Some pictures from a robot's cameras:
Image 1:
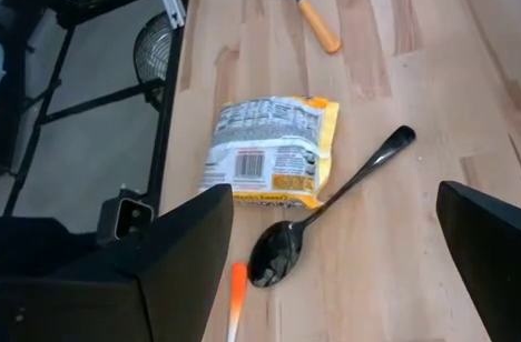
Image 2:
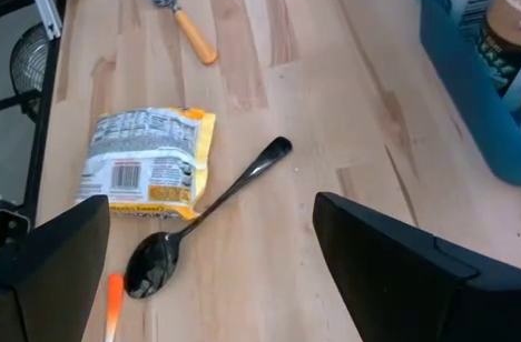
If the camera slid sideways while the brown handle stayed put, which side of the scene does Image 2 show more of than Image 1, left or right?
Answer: Right
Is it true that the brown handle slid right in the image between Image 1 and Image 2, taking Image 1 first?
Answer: No
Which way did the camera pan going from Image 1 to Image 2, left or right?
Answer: Right
